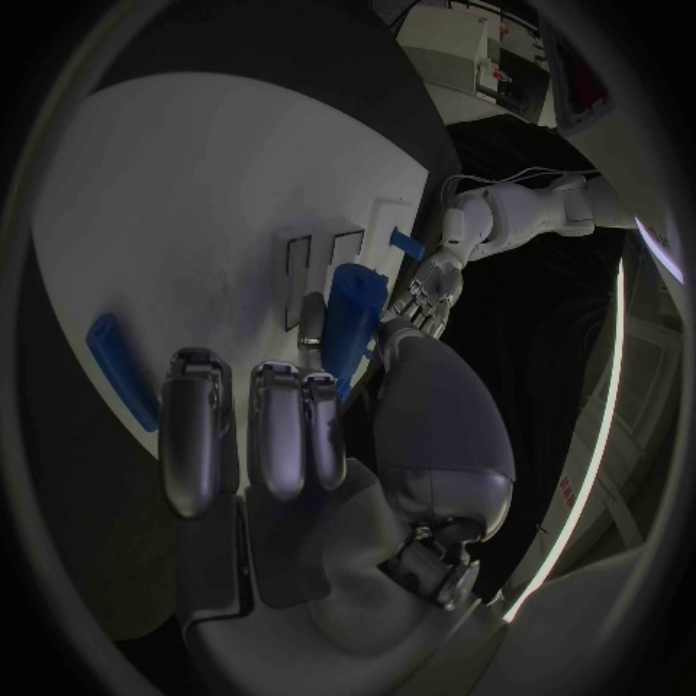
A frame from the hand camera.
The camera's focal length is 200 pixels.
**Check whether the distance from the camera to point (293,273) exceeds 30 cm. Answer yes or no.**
No.

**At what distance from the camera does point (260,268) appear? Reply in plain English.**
The distance from the camera to point (260,268) is 11.0 cm.

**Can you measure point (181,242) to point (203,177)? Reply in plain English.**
The straight-line distance between point (181,242) and point (203,177) is 2.5 cm.

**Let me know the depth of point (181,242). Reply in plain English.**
The depth of point (181,242) is 6.5 cm.

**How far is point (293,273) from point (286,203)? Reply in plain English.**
The vector from point (293,273) to point (286,203) has a length of 3.6 cm.

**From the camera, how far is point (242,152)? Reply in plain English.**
Relative to the camera, point (242,152) sits at a depth of 6.8 cm.

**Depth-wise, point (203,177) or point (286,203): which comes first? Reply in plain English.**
Measured from the camera, the closer of point (203,177) and point (286,203) is point (203,177).

